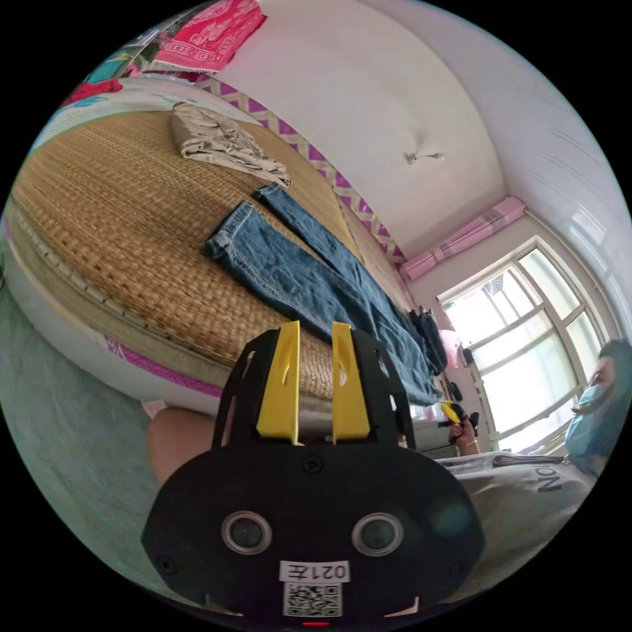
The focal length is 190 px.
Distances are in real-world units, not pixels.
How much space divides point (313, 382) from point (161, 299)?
0.202 meters

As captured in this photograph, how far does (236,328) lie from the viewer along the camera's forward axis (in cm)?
19.4

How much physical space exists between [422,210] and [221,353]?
296.8cm

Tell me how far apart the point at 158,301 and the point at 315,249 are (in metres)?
0.391

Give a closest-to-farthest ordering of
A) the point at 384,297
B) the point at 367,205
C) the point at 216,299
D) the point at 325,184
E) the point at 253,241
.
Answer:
the point at 216,299
the point at 253,241
the point at 384,297
the point at 325,184
the point at 367,205

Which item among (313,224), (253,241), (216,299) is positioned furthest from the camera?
(313,224)

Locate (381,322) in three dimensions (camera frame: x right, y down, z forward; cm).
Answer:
(19.2, 0.4, 54.2)

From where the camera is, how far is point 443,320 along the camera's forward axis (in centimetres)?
210.6

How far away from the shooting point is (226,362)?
168 mm

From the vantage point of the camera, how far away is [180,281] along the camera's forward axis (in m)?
0.163

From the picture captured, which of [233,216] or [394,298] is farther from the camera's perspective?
[394,298]

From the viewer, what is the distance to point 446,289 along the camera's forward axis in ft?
7.213

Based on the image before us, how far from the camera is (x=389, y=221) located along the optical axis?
2.292m

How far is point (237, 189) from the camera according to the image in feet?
1.117

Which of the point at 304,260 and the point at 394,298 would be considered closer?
the point at 304,260

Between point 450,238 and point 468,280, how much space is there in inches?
27.01

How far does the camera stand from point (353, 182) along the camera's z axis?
1.893 meters

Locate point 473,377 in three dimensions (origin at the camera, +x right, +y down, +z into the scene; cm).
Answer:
(175.1, 63.3, 160.0)

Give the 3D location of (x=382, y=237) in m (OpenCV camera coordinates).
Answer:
(0.956, -1.225, 2.481)

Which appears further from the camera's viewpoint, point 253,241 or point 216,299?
point 253,241

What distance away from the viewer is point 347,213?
5.164 ft

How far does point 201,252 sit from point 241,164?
0.402 meters

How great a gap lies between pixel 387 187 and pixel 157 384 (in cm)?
271.9
